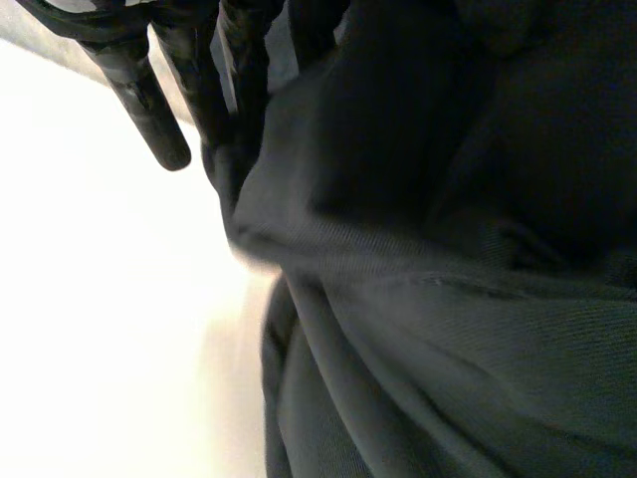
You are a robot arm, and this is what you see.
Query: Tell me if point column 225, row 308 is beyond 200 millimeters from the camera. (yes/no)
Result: yes
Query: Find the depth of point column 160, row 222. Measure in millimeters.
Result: 407 millimeters
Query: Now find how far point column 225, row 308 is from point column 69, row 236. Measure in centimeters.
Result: 16.2 centimeters
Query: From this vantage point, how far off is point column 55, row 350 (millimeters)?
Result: 327 millimeters
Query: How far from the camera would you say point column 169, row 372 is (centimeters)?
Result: 35.6 centimeters
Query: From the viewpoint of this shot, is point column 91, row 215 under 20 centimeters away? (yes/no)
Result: no
